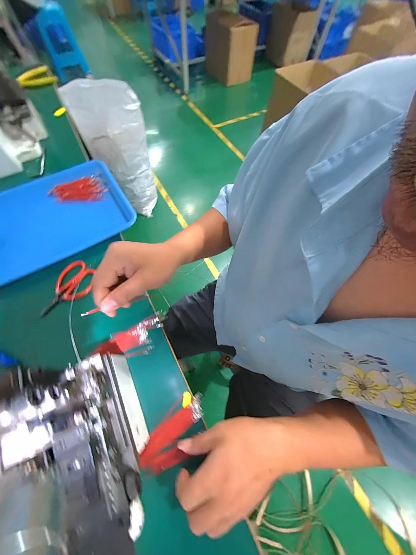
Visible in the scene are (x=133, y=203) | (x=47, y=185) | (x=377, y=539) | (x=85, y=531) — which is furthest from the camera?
(x=133, y=203)

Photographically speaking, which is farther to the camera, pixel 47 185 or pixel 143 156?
pixel 143 156

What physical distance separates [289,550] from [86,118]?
1.978 m

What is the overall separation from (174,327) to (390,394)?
45.7cm

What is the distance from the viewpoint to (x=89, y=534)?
16.3cm

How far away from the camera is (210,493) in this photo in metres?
0.210

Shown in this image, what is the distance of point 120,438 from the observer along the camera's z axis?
22.3 cm

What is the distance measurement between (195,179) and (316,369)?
1496 millimetres

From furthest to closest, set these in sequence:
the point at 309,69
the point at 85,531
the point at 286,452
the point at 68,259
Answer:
the point at 309,69, the point at 68,259, the point at 286,452, the point at 85,531

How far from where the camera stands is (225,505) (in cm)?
20.8

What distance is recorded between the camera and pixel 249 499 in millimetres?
211

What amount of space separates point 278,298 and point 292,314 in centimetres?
2.9

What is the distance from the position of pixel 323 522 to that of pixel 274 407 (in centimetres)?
82.1

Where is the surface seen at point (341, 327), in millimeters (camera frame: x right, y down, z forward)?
(139, 52, 198)

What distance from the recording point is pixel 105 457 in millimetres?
189

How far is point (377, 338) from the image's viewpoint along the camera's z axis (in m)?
0.173

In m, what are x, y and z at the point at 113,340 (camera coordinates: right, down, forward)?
(-0.166, 0.111, 0.335)

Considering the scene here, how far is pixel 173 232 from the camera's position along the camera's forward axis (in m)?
1.509

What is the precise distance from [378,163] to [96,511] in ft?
1.307

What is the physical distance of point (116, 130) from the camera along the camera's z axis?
0.934 metres

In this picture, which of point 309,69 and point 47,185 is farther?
point 309,69

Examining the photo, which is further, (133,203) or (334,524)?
(133,203)

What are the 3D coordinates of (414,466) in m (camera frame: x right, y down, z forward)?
(0.257, 0.234, 0.237)
